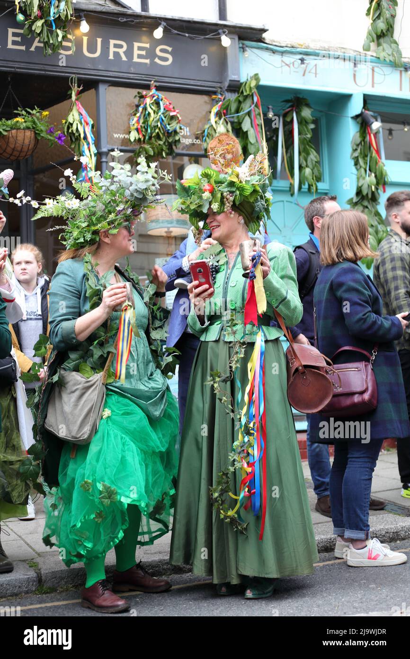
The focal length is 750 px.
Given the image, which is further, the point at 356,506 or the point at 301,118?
the point at 301,118

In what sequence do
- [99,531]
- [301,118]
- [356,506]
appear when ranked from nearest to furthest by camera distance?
[99,531] → [356,506] → [301,118]

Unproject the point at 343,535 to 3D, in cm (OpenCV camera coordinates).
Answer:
(86, 128, 463)

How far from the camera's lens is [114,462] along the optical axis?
11.7 feet

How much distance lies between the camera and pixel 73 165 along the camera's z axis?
8109 mm

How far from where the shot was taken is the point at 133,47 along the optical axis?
7754mm

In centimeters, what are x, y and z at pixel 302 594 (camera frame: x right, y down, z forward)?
(51, 137, 388)

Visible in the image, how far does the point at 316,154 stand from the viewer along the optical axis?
27.5ft

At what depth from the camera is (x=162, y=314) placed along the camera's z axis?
4242mm

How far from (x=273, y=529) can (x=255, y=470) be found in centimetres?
32

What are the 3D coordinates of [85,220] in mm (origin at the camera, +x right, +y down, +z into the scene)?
(-625, -568, 3902)

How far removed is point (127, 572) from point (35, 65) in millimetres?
5266

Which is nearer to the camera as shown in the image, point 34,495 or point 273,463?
point 273,463

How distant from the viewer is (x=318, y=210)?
18.7 ft

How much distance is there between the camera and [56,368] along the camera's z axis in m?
3.86

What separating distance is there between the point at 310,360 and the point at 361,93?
215 inches

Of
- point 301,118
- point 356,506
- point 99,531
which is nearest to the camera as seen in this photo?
point 99,531

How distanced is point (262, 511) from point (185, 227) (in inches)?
191

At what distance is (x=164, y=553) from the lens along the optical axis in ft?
15.1

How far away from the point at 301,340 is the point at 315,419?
26.3 inches

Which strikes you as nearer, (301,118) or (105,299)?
(105,299)

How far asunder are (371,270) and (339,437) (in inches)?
179

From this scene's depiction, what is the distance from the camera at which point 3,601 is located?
403 cm
